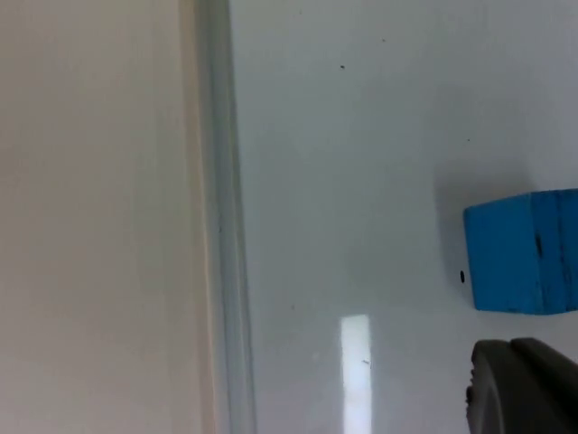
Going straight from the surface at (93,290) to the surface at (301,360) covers 9.4 cm.
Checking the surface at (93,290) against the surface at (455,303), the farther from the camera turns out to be the surface at (455,303).
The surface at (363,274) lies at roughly 25.9 cm from the camera.
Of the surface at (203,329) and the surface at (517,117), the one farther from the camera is the surface at (517,117).
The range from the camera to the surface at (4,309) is 22.1 cm.
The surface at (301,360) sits 24.7 cm from the camera.
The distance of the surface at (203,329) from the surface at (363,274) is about 7.7 cm.
